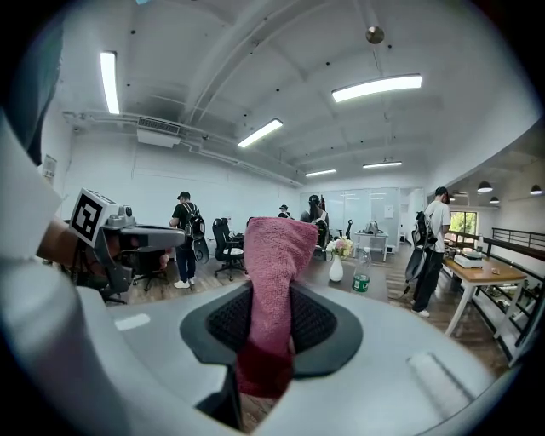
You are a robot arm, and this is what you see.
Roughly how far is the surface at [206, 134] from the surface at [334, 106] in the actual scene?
9.8 feet
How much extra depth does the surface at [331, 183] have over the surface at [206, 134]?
8.6 feet
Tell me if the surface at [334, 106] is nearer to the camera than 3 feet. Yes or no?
no
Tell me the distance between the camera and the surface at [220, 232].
8.0 feet
